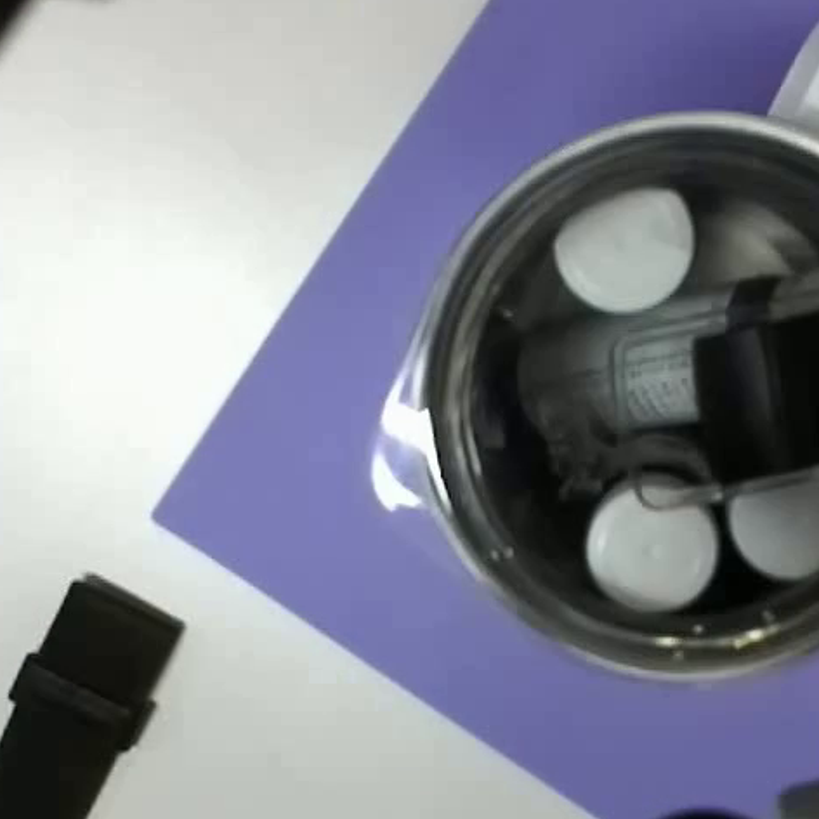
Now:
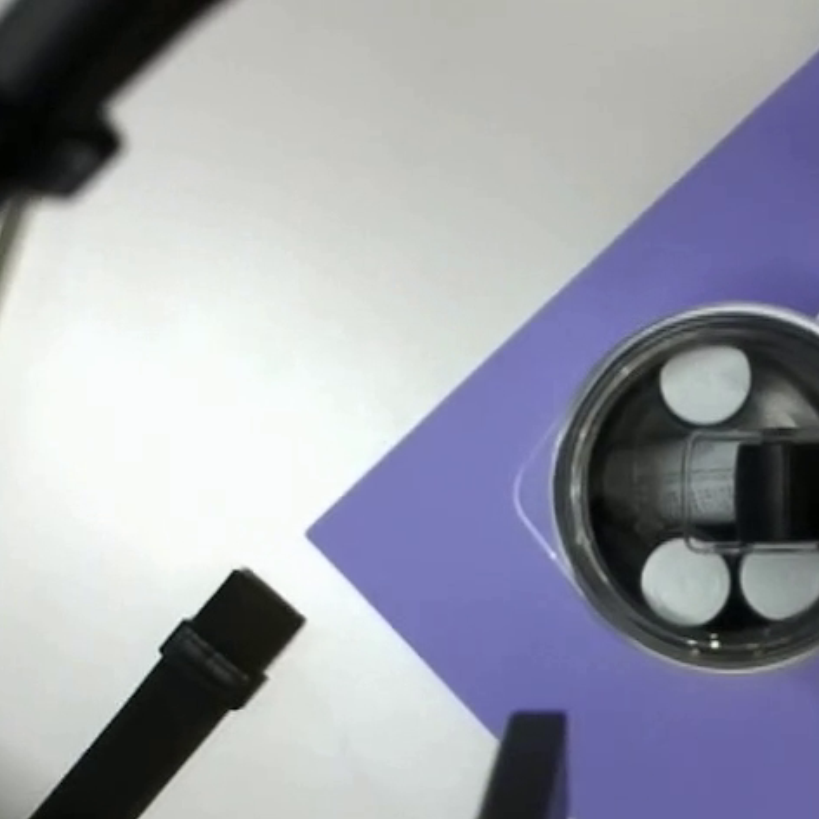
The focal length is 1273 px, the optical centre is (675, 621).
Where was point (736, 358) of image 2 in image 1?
[665, 202]
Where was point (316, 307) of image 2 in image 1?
[82, 207]
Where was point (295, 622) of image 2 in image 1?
[172, 630]
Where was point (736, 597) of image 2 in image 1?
[729, 558]
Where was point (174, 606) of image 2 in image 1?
[12, 640]
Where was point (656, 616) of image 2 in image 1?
[614, 607]
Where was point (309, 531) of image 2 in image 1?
[157, 513]
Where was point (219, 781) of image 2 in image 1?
out of view
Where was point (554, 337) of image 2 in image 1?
[417, 186]
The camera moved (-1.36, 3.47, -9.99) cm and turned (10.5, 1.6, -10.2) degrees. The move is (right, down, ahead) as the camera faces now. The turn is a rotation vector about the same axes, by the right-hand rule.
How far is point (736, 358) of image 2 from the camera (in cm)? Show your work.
Match in image 1: (665, 202)
Lens distortion: small
Corrected for the turn = (665, 202) rotated by (-10.5, -1.6, 10.2) degrees = (682, 449)
Parallax in y = 449 - 358 = 91 px
Pixels from centre = 449 - 621 = -172 px
Depth = (focal length * move down - pixels from centre * move ahead) / parallax = (1273 * 3.47 - (-172) * (-9.99)) / 91 = (4417.31 - 1718.28) / 91 = 2699.03 / 91 = 29.7 cm
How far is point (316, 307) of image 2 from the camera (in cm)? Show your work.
Match in image 1: (82, 207)
Lens distortion: small
Corrected for the turn = (82, 207) rotated by (-10.5, -1.6, 10.2) degrees = (128, 352)
Parallax in x = 128 - 316 = -188 px
Pixels from centre = 128 - 675 = -547 px
Depth = (focal length * move right - pixels from centre * move ahead) / parallax = (1273 * (-1.36) - (-547) * (-9.99)) / (-188) = (-1731.28 - 5464.53) / (-188) = -7195.81 / (-188) = 38.3 cm
